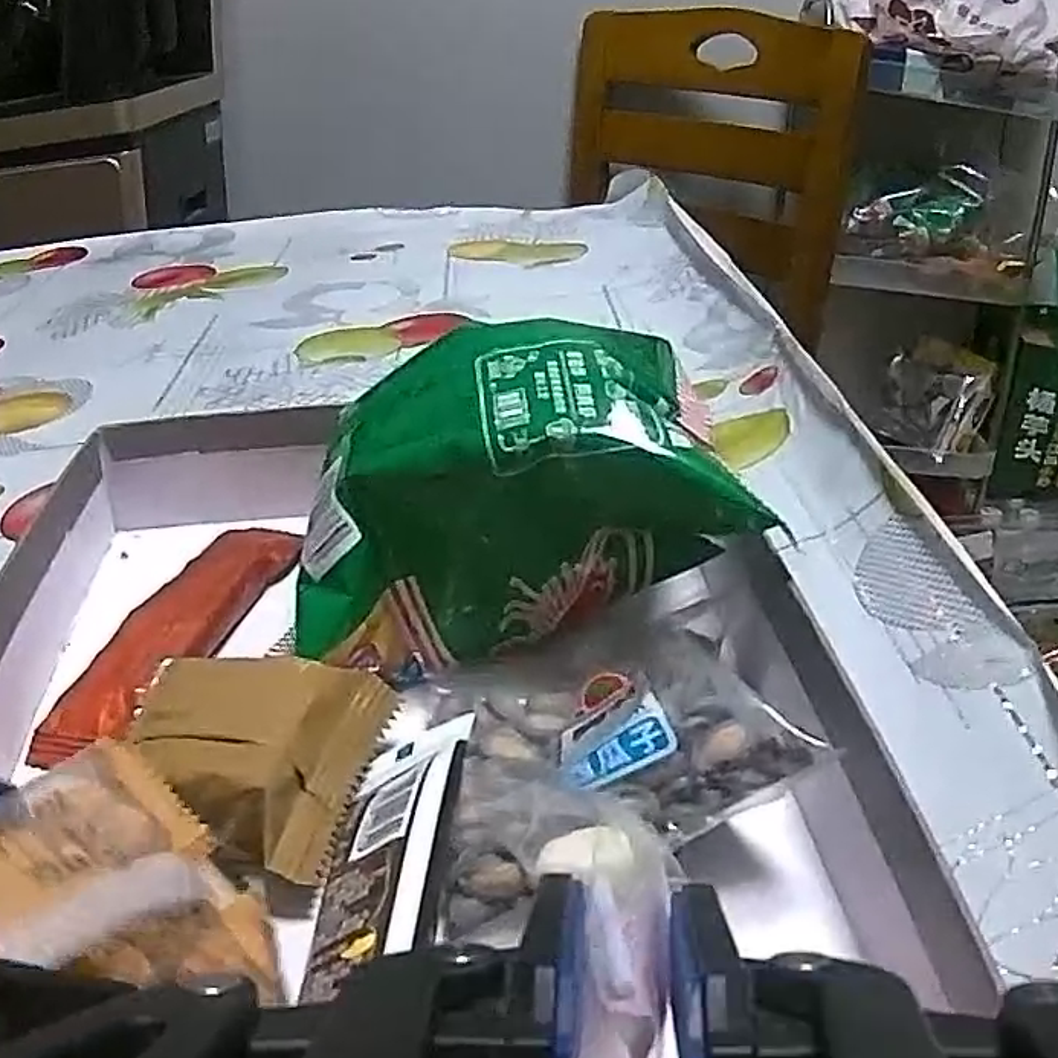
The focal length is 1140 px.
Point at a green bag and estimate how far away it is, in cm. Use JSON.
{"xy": [518, 480], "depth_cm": 25.5}
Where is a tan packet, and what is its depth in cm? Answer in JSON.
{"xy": [264, 742], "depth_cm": 22.6}
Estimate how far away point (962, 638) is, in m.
0.27
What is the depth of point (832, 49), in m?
1.19
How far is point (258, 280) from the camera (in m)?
0.64
